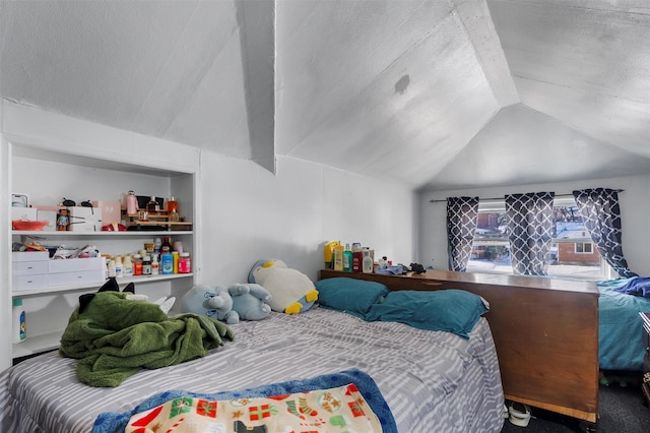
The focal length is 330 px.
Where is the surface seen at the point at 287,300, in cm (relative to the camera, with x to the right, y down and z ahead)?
(-25, 57, 226)

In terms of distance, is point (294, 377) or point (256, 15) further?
point (256, 15)

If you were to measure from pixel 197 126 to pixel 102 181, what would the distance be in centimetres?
65

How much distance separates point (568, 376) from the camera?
1952mm

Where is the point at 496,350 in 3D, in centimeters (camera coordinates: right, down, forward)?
(111, 87, 215)

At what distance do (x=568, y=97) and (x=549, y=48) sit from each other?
2.68ft

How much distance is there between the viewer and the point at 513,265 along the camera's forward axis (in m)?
4.15

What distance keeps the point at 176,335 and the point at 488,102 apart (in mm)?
2923

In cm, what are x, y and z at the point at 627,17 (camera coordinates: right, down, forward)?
(120, -79, 131)

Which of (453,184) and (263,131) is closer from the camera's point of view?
(263,131)

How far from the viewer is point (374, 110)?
96.3 inches

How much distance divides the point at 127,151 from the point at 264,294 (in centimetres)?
115

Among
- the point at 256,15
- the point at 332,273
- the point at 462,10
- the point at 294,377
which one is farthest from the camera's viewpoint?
the point at 332,273

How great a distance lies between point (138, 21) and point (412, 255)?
13.4 ft

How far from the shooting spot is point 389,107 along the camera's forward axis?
2.46 metres

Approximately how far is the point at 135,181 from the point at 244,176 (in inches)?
27.9

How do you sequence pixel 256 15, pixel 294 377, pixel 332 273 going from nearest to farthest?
pixel 294 377
pixel 256 15
pixel 332 273

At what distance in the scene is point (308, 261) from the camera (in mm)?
2930

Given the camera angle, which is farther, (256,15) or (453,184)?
(453,184)

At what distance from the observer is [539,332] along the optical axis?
2.04 metres

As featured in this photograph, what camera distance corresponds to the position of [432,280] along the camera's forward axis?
240 cm

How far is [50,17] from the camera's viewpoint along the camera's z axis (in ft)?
4.02

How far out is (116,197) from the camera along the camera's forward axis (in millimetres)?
2018
